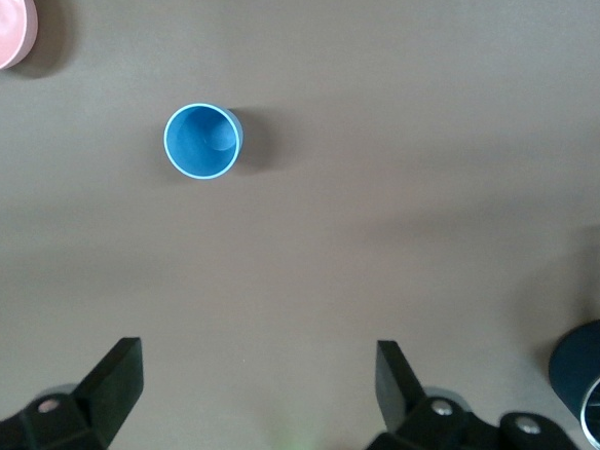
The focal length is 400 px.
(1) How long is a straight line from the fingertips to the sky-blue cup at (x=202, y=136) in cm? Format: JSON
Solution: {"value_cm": 38.7}
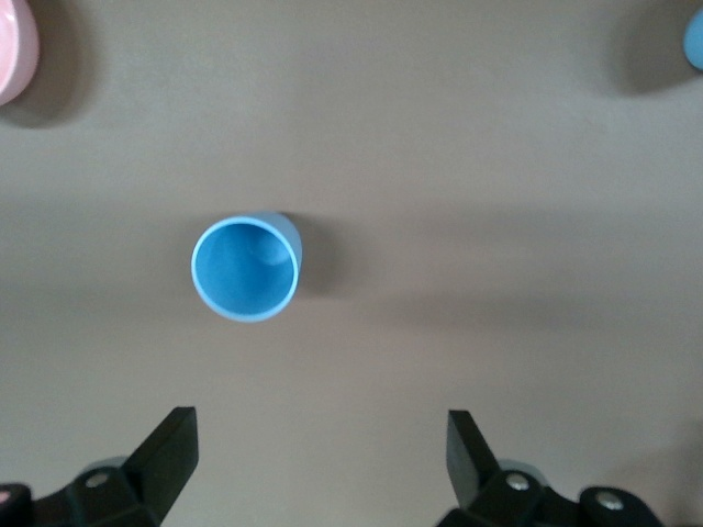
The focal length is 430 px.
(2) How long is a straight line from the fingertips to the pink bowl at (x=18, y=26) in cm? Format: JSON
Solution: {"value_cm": 38.0}
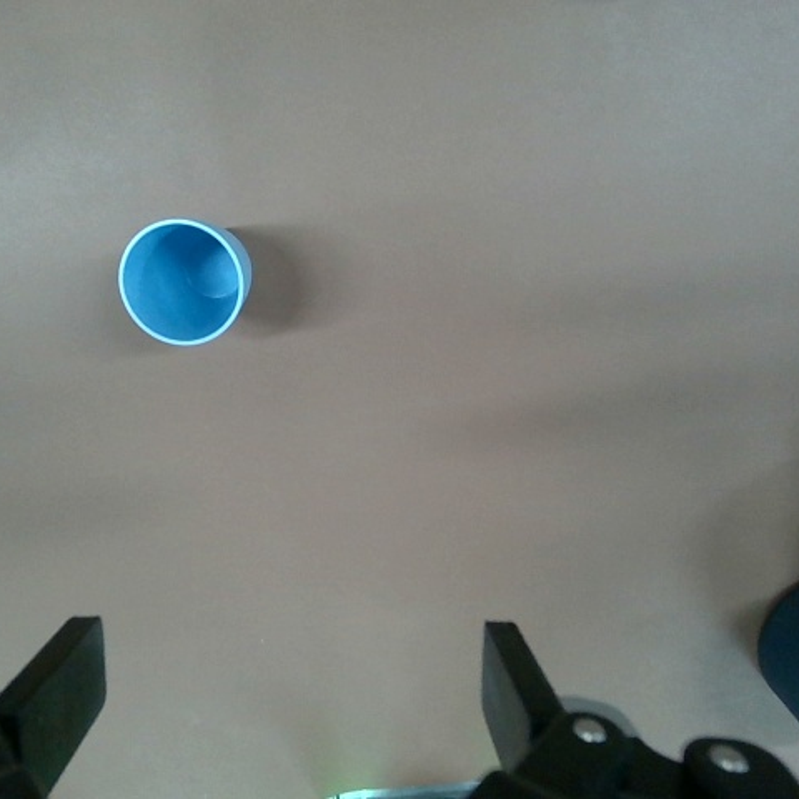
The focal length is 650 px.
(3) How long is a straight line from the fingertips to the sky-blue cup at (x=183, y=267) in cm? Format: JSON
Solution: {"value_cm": 38.5}
